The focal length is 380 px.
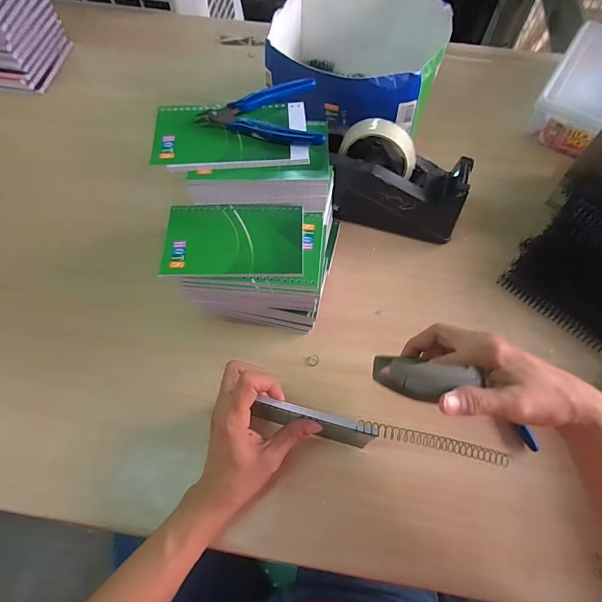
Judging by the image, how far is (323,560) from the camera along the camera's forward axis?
35.4cm

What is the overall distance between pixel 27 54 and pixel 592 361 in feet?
3.016

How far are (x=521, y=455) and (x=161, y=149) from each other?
46.6 cm

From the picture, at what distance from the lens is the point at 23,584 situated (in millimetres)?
1326

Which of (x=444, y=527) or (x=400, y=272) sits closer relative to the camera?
(x=444, y=527)

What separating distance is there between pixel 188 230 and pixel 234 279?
7.0 cm

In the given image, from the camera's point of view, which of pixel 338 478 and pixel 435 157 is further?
pixel 435 157

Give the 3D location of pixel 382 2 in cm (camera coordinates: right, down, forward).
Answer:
(11.9, -43.5, 56.7)

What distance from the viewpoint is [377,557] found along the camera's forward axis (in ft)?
1.163

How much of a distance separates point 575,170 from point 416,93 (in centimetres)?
24.4

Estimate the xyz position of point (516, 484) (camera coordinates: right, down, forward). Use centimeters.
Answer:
(21.4, 18.3, 37.7)

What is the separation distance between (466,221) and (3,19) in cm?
73.2

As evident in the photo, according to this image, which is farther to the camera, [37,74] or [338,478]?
[37,74]

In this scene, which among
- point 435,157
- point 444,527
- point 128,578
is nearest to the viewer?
point 128,578

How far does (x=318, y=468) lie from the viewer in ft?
1.247

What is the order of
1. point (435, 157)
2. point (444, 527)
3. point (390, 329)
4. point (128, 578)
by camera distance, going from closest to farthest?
point (128, 578) < point (444, 527) < point (390, 329) < point (435, 157)

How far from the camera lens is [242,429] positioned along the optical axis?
0.321 m

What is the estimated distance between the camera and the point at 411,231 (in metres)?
0.513

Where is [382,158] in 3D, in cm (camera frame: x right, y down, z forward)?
(9.6, -16.7, 45.4)

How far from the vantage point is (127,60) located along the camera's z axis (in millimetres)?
727

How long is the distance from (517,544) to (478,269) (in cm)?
30.3

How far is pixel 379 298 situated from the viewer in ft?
1.546

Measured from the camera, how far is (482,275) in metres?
0.485
